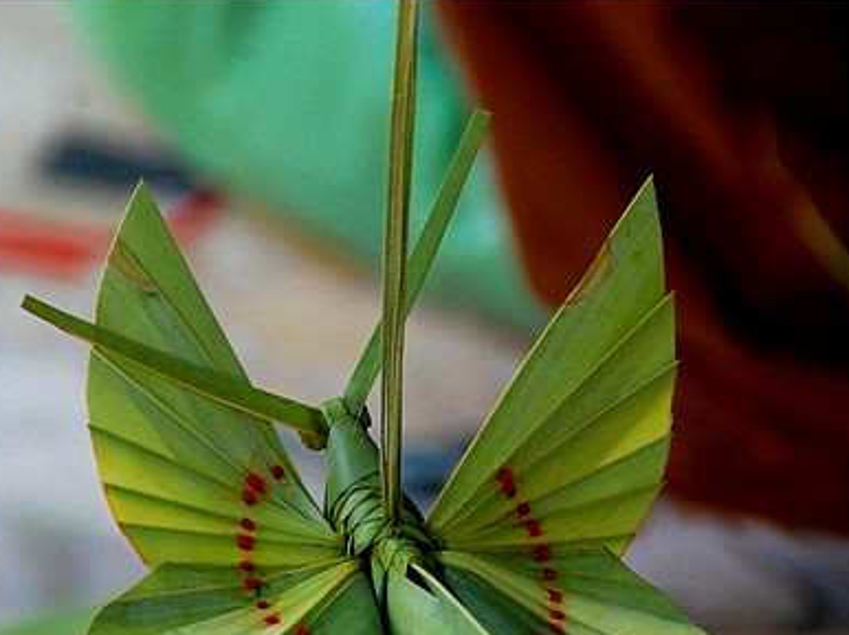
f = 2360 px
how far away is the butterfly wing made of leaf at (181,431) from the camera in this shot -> About 47 cm.
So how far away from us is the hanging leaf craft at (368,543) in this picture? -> About 47 cm.
